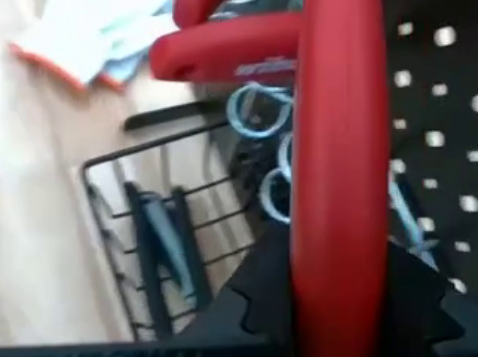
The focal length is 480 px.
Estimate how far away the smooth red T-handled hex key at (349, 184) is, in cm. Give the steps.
Real size ≈ 1.5 cm
Opposite edges: (293, 184), (387, 185)
Size in pixels = sqrt((387 - 293)^2 + (185 - 184)^2) = 94 px
Depth = focal length * real size / size in pixels = 480 * 1.5 / 94 = 7.7 cm
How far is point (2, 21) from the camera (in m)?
0.382
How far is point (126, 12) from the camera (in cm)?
39.4
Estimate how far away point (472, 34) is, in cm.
14.5
